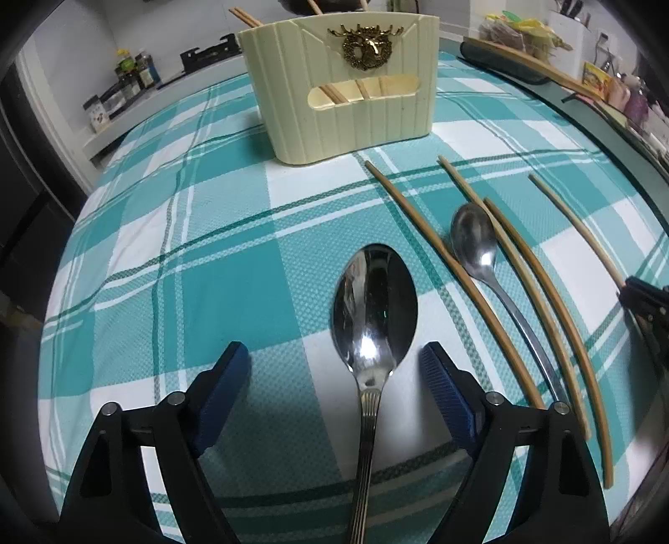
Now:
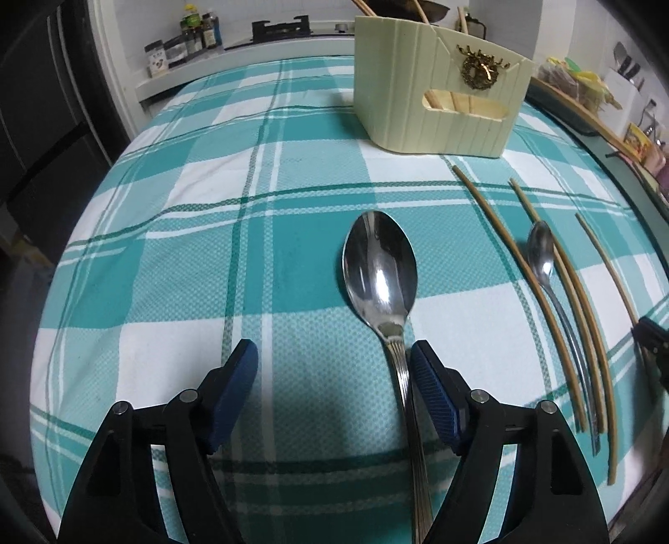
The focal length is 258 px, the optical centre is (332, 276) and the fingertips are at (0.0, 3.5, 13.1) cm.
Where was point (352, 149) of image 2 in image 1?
[258, 175]
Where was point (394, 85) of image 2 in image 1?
[274, 96]
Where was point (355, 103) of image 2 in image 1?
[263, 121]
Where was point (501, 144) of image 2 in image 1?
[424, 120]
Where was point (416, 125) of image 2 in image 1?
[311, 130]
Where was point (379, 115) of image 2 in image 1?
[273, 130]
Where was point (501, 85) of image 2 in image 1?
[400, 55]
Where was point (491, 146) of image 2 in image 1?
[413, 125]
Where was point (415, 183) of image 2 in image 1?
[318, 196]
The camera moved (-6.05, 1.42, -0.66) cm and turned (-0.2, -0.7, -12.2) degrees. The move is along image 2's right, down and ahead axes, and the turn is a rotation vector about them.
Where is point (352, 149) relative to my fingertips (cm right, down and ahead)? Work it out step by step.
Match in image 1: (258, 175)
Lens distortion: too large to triangulate
Depth by eye ≈ 21.3 cm
Right of the camera ≈ 1.9 cm
Down from the camera ≈ -11.5 cm
From the fingertips = (right, down, depth) - fingertips = (1.9, -11.5, 21.3) - (0.0, 3.5, 13.1) = (1.9, -15.0, 8.2) cm
Between the fingers? no
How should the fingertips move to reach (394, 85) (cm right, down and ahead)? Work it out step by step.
Match in image 1: (274, 96)
Lens distortion: too large to triangulate
Depth by eye ≈ 15.8 cm
Right of the camera ≈ 4.9 cm
Down from the camera ≈ -15.0 cm
From the fingertips = (right, down, depth) - fingertips = (4.9, -15.0, 15.8) - (0.0, 3.5, 13.1) = (4.9, -18.5, 2.7) cm
Between the fingers? no
